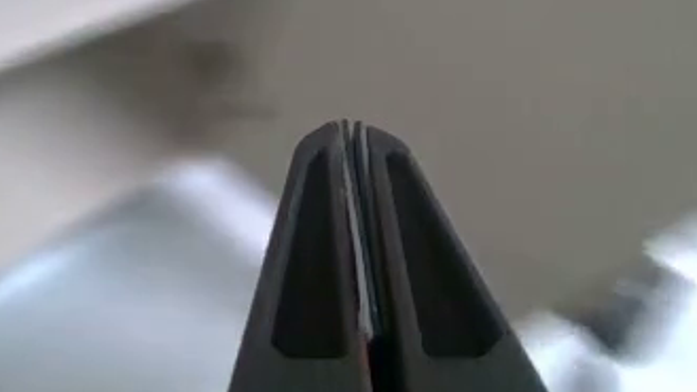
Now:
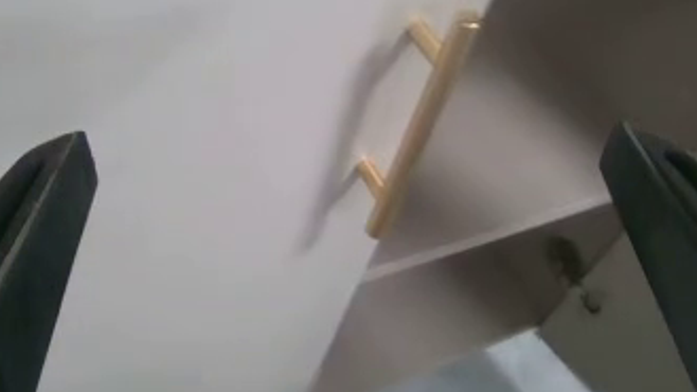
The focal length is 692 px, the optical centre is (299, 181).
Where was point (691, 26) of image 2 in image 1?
out of view
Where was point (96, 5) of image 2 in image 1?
out of view
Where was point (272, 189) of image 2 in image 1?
out of view
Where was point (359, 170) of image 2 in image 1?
out of view
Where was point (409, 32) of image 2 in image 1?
out of view
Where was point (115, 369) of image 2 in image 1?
out of view
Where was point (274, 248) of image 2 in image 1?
out of view
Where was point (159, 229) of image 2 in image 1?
out of view
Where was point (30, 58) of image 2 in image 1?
out of view
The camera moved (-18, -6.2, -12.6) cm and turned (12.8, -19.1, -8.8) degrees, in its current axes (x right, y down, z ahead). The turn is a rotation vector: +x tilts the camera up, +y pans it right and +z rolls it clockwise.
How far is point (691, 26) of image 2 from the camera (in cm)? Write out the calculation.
Match in image 1: out of view, so can't triangulate
Depth ≈ 66.5 cm
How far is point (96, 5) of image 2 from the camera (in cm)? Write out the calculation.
Match in image 1: out of view, so can't triangulate
Depth ≈ 21.9 cm
